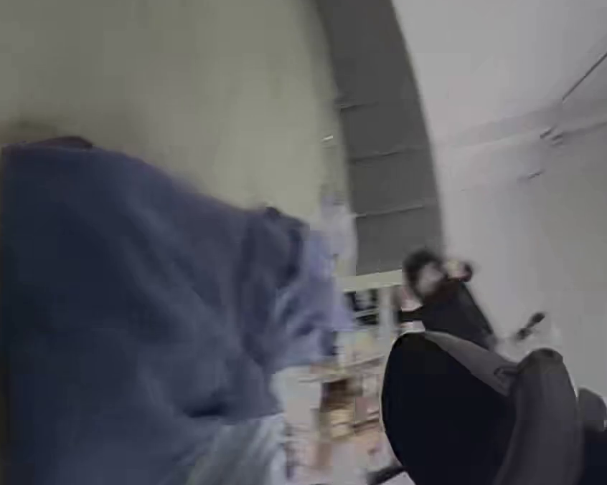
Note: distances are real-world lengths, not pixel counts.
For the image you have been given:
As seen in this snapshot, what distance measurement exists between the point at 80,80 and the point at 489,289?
17.064 feet

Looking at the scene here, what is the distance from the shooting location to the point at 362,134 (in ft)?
3.87

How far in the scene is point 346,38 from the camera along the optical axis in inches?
46.81

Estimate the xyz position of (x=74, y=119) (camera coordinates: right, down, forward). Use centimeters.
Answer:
(-9.0, -4.8, 13.9)

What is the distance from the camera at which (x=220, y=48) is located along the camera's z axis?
333 mm

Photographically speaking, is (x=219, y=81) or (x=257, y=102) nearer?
(x=219, y=81)

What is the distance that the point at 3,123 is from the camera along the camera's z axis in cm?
10.1

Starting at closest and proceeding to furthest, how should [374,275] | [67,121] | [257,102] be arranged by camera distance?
[67,121], [257,102], [374,275]

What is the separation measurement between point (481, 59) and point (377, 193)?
2088 millimetres

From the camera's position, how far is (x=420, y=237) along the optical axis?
1.18 metres

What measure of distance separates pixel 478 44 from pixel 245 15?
2457mm

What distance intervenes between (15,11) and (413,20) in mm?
2253

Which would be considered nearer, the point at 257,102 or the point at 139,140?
the point at 139,140

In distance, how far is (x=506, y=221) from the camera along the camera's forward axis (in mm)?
4783

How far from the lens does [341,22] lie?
1.19m

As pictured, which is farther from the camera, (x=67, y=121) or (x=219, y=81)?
(x=219, y=81)

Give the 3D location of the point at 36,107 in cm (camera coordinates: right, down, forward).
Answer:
(-9.3, -4.6, 11.5)

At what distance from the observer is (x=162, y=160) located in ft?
0.70

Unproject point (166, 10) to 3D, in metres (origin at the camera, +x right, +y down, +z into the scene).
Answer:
(-0.084, -0.153, 0.226)

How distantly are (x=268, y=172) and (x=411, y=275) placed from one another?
0.23m

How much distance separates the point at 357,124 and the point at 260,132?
792 millimetres

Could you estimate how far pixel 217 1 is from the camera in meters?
0.34

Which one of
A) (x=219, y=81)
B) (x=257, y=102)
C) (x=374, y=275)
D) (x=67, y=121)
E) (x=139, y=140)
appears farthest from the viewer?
(x=374, y=275)
